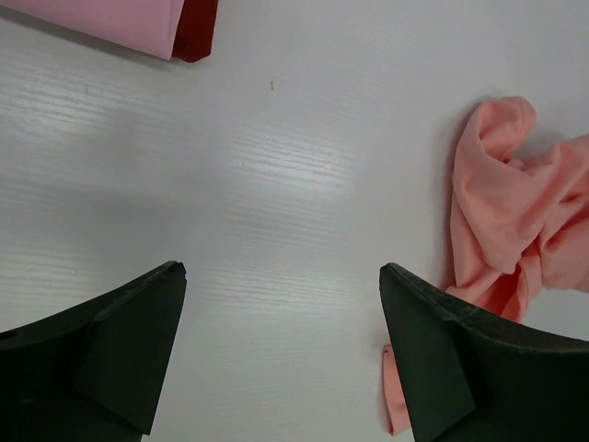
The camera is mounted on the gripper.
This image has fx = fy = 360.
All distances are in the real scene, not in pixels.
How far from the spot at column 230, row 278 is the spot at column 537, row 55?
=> As the crow flies, the spot at column 537, row 55 to the spot at column 230, row 278 is 37.5 cm.
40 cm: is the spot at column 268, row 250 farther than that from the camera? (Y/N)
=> N
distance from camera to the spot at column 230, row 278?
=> In camera coordinates, the spot at column 230, row 278 has a depth of 27.0 cm.
